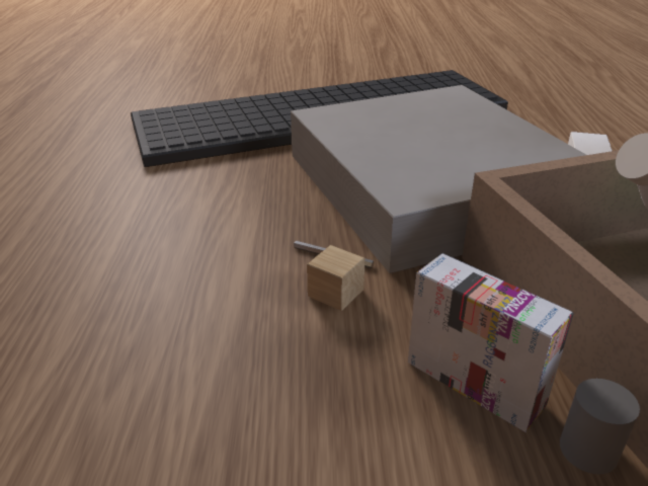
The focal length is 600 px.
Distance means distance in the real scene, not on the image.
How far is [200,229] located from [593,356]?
31.9cm

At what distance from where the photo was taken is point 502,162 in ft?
1.635

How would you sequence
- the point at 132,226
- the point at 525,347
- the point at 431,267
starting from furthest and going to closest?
the point at 132,226 → the point at 431,267 → the point at 525,347

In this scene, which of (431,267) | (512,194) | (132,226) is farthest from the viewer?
(132,226)

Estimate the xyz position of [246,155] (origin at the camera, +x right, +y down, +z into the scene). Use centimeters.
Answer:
(-8.2, -9.3, 63.1)

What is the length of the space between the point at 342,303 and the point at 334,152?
158 millimetres

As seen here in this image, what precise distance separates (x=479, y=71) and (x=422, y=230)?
1.651ft

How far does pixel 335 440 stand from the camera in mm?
327

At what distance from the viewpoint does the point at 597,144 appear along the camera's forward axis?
0.593 metres

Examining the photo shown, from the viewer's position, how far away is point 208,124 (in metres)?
0.660

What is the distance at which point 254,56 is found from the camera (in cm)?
93.0

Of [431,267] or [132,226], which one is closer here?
[431,267]

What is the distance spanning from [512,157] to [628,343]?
23.3 centimetres

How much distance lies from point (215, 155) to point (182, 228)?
0.140 m

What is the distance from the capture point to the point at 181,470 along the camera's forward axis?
313 mm

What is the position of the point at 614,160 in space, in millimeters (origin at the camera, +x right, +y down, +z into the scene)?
(218, -62, 448)

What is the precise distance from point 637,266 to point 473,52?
0.581 metres

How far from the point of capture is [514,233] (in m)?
0.394

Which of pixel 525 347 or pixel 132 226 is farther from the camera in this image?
pixel 132 226

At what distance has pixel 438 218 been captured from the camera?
0.444 metres

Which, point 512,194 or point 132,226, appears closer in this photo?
point 512,194

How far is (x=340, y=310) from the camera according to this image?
1.372 ft

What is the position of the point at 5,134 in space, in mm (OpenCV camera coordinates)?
(-364, -125, 682)
